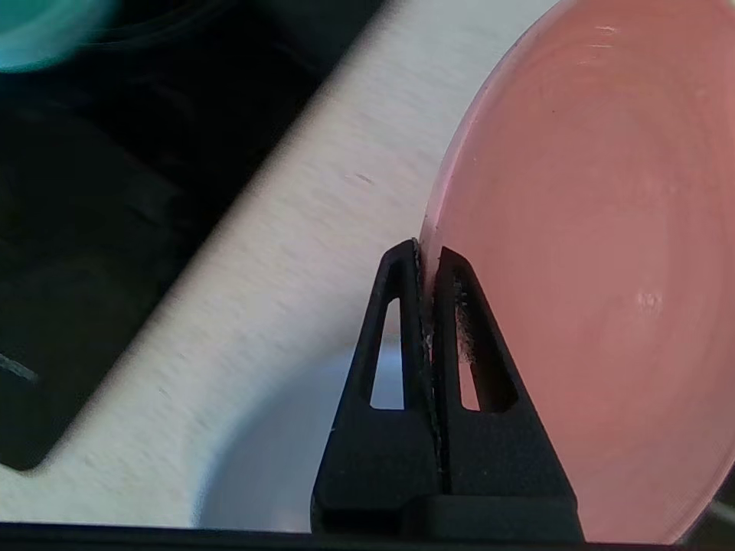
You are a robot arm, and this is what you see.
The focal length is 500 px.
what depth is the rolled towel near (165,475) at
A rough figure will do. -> I can't answer that: there isn't a rolled towel in the photo.
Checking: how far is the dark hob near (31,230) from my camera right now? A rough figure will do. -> 22 centimeters
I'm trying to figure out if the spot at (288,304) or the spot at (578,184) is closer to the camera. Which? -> the spot at (578,184)
